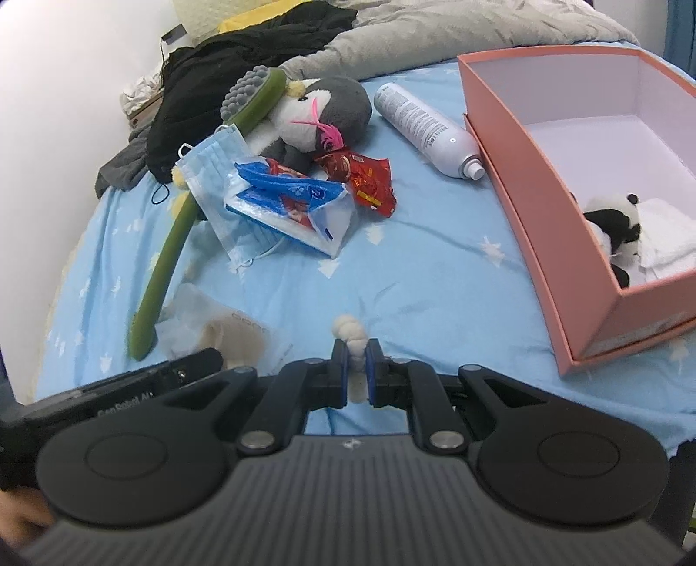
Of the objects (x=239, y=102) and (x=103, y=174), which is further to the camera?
(x=103, y=174)

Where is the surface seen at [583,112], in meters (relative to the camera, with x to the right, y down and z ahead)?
(0.330, -0.225, 0.338)

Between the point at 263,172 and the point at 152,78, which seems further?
the point at 152,78

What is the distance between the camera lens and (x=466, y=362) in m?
0.234

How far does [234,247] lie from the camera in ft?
1.279

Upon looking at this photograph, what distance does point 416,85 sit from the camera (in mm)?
503

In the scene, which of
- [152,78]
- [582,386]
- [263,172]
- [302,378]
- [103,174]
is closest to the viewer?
[302,378]

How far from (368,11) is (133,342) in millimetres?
960

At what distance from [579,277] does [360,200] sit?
237 mm

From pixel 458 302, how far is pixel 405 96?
0.297m

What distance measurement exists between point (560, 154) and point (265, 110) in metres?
0.383

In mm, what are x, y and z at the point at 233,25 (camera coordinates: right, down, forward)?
(-644, -1305, 1278)

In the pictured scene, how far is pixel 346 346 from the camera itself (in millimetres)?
129

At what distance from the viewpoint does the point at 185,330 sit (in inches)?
8.14

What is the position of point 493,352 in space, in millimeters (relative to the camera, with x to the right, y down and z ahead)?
(110, 66, 233)

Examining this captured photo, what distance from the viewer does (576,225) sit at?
0.147 metres

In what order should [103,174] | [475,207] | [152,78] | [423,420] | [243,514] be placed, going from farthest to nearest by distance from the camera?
[152,78], [103,174], [475,207], [423,420], [243,514]

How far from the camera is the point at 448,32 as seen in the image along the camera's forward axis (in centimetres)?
47.5

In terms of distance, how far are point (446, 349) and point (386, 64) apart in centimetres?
54.3

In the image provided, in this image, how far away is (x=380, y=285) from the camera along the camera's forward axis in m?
0.302

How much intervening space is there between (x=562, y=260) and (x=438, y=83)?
44.2 centimetres

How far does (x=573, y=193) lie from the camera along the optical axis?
0.289 metres

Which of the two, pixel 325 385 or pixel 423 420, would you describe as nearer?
pixel 423 420
